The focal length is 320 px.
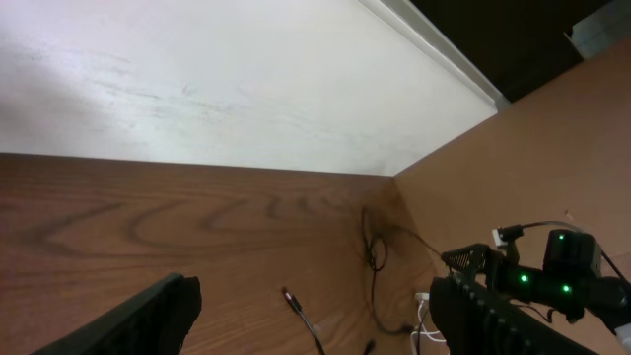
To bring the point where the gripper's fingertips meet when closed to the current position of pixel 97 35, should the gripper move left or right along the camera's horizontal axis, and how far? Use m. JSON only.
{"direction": "left", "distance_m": 0.190}

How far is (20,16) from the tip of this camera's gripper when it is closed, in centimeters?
30.9

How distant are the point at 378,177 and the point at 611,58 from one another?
594 millimetres

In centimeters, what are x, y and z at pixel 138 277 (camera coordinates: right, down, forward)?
(-22.0, 12.2, 38.9)

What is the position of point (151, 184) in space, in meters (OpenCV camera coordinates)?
(-0.239, 0.010, 0.458)

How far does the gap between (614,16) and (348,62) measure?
0.677m

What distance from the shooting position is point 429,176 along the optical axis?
964 mm

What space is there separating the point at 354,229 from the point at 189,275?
1.367 ft

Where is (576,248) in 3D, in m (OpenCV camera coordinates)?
(0.415, 0.114, 0.508)

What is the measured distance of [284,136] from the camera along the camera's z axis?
554mm

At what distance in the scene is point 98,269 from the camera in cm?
36.4

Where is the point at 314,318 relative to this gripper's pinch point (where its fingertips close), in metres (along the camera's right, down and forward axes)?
(-0.005, 0.206, 0.452)

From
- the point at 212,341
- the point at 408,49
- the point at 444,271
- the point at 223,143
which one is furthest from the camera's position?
the point at 444,271

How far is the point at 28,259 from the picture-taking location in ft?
1.070

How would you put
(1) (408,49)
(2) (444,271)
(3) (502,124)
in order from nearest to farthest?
(1) (408,49), (3) (502,124), (2) (444,271)

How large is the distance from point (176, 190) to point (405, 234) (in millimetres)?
654

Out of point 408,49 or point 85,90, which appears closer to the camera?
point 85,90

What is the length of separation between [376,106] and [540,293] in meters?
0.412

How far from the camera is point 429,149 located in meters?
0.926

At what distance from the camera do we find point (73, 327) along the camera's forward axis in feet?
1.066

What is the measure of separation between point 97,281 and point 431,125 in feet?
2.294

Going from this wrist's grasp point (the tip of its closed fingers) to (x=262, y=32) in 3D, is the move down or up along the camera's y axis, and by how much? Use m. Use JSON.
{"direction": "up", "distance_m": 0.186}

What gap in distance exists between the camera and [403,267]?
82.8 cm

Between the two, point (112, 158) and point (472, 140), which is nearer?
point (112, 158)

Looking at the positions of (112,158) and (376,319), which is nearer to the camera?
(112,158)

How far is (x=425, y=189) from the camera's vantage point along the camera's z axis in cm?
97.1

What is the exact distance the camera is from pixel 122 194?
1.392ft
